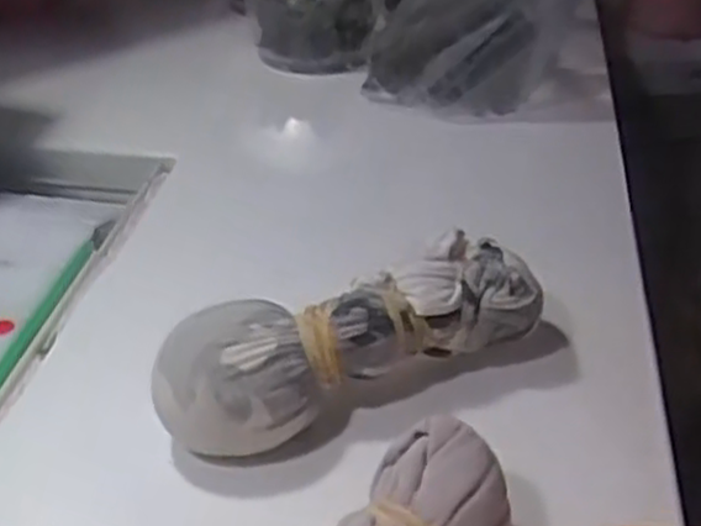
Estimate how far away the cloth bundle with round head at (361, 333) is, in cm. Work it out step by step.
Endpoints: (160, 419), (521, 257)
True span ≈ 15.4 cm
Span in the image = √((521 - 160)² + (419 - 257)²) = 396 px
Focal length ≈ 900 px
Distance from the camera = focal length · true span / span in the image = 900 · 15.4 / 396 = 35.0 cm
